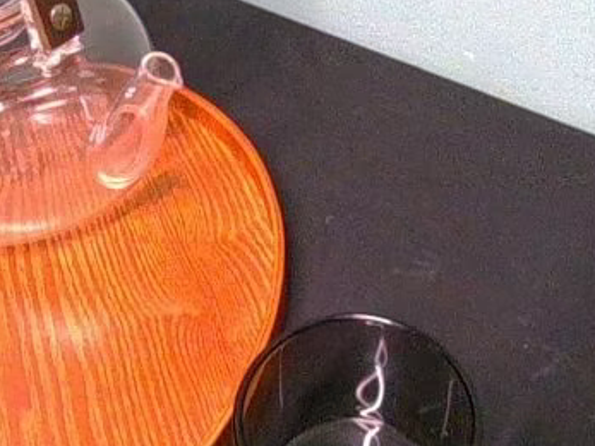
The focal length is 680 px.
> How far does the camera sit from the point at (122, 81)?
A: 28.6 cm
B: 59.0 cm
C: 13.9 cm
A
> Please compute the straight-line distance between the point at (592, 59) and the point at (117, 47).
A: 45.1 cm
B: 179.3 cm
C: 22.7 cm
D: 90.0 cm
C
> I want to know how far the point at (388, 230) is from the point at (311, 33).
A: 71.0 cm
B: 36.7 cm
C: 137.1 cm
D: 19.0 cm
D
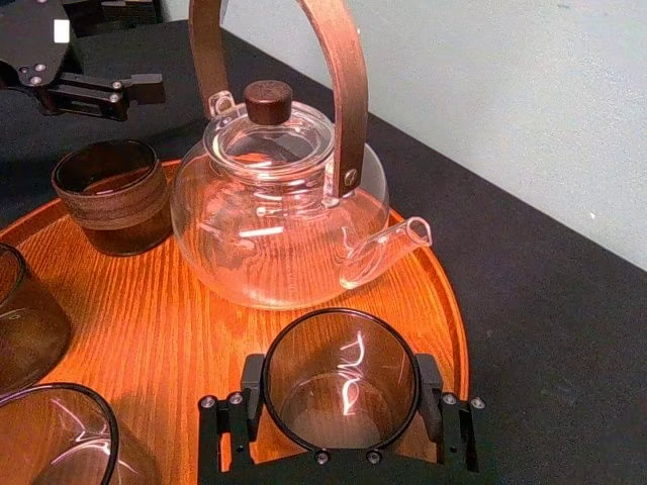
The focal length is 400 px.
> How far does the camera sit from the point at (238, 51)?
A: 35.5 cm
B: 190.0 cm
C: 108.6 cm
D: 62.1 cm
D
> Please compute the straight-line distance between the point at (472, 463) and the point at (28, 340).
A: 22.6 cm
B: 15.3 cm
A
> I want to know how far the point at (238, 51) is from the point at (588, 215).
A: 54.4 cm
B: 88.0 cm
A
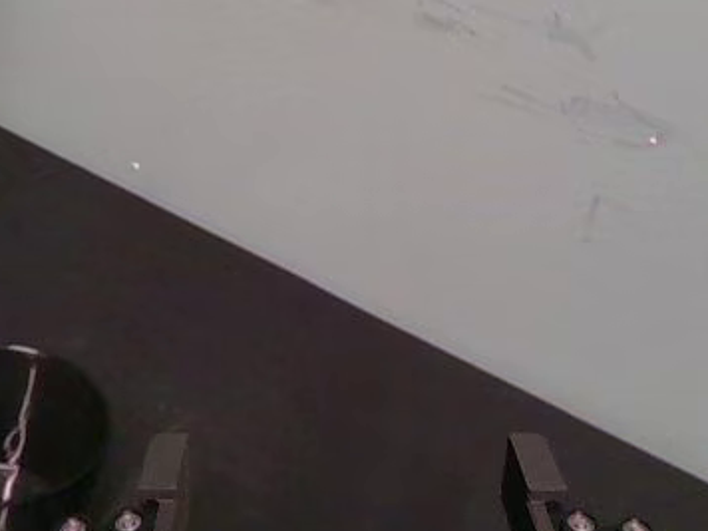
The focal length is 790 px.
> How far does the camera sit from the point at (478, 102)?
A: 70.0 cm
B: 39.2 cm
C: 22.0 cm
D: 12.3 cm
B
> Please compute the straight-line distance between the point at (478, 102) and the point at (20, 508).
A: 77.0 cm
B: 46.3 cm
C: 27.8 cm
C
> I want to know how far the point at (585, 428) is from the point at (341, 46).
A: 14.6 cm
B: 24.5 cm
B
